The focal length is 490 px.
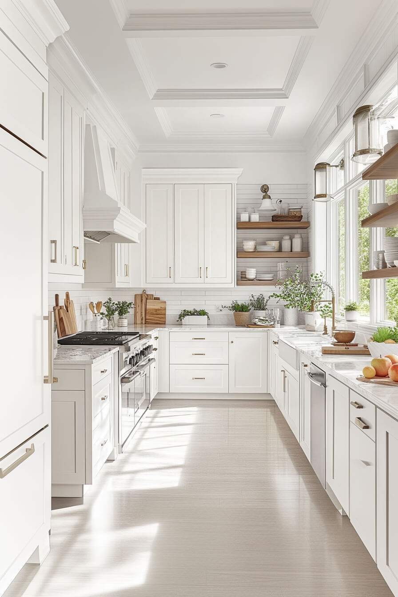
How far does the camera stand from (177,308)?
21.4 ft

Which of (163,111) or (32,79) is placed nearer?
(32,79)

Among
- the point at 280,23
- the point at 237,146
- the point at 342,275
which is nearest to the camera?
the point at 280,23

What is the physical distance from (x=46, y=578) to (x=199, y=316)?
4.14 metres

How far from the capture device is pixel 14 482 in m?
2.04

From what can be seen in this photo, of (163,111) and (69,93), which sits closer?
(69,93)

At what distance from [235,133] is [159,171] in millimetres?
1034

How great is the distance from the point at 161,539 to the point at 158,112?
13.4 feet

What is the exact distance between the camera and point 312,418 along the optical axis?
3320 mm

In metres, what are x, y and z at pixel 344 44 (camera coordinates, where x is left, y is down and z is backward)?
(-1.08, -1.89, -3.67)

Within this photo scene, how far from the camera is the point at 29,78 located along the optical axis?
2.19m

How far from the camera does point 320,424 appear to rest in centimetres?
306

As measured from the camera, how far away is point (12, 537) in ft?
6.61

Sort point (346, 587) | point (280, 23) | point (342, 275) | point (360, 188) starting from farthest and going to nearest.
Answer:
1. point (342, 275)
2. point (360, 188)
3. point (280, 23)
4. point (346, 587)

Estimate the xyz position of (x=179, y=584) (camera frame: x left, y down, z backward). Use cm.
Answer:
(9, 127, -220)

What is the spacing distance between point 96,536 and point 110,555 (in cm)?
22

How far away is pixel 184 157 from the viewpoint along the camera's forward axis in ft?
21.0

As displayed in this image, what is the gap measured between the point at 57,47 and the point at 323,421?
294 cm

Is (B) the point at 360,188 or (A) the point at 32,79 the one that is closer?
(A) the point at 32,79

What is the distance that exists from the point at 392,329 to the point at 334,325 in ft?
4.43

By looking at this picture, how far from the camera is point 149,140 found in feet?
20.1

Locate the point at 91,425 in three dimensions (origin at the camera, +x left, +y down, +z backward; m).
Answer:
(0.68, 0.80, -3.12)

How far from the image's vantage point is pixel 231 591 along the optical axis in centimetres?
214
